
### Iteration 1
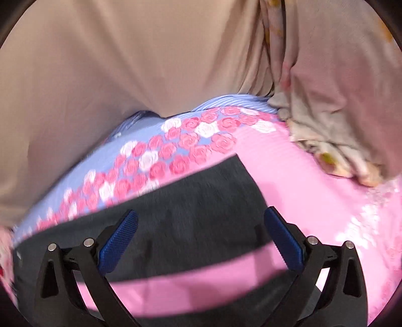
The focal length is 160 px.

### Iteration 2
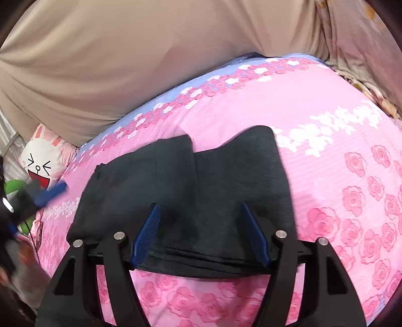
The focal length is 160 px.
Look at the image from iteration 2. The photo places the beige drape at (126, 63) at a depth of three hundred fifty-nine millimetres.
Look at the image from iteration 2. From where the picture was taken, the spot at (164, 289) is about one hundred twenty-five millimetres away.
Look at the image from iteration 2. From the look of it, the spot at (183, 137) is two hundred fifty-five millimetres from the camera.
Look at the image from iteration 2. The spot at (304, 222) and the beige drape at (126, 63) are five hundred forty-seven millimetres apart.
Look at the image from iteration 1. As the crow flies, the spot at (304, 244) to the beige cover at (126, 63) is two hundred ninety-seven millimetres.
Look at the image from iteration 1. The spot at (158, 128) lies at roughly two hundred eighty-four millimetres from the camera.
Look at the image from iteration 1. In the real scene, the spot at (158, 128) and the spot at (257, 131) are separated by one hundred seventy-nine millimetres, point to point.
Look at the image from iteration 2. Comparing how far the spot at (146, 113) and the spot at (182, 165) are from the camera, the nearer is the spot at (182, 165).
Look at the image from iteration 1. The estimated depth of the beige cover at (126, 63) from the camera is one hundred eighty-six millimetres.
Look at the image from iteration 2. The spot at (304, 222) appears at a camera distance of one hundred seventeen millimetres.
